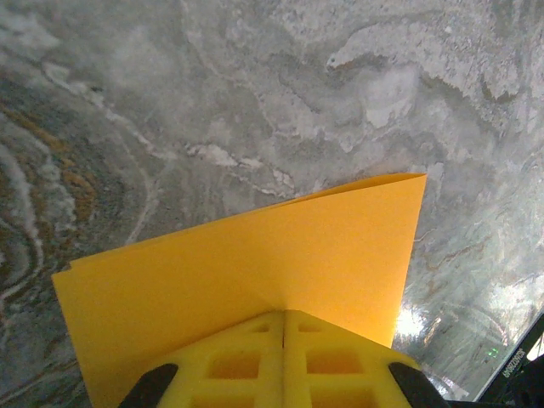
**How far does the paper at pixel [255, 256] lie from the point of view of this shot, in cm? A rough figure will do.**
8 centimetres.

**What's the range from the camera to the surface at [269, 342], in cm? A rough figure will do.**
7 centimetres.

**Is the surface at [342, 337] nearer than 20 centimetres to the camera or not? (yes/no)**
Yes.

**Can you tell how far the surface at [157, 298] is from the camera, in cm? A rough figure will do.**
7 centimetres.

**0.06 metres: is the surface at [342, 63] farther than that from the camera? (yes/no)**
Yes.

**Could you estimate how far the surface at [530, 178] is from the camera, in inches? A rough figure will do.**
8 inches.

